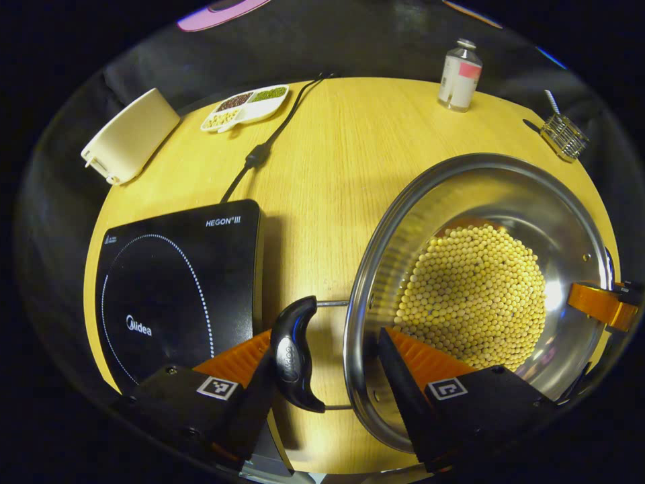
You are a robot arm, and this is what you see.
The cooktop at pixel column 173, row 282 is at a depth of 14.7 centimetres.
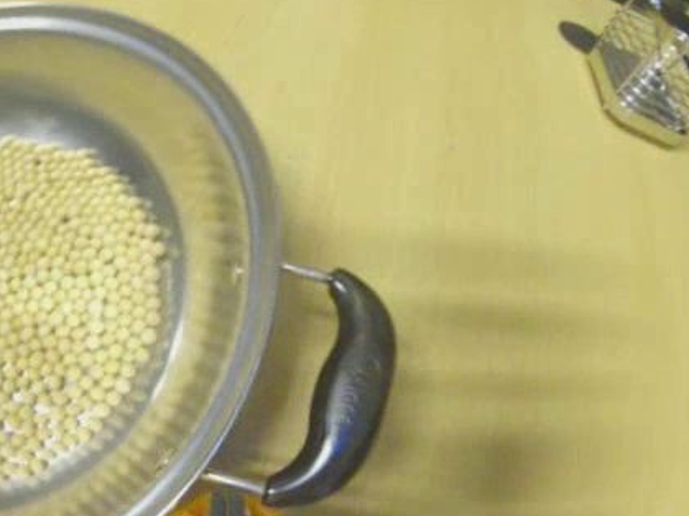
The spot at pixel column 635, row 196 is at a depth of 31.5 centimetres.
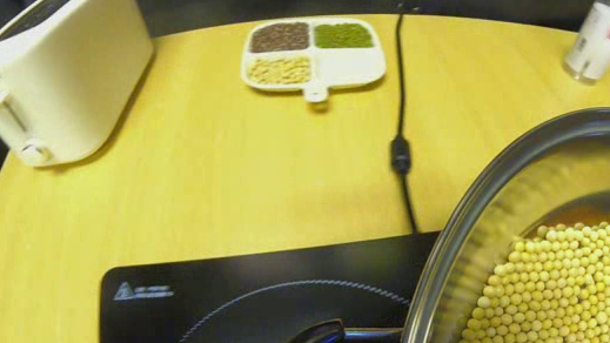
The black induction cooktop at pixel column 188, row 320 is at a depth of 19.8 centimetres.
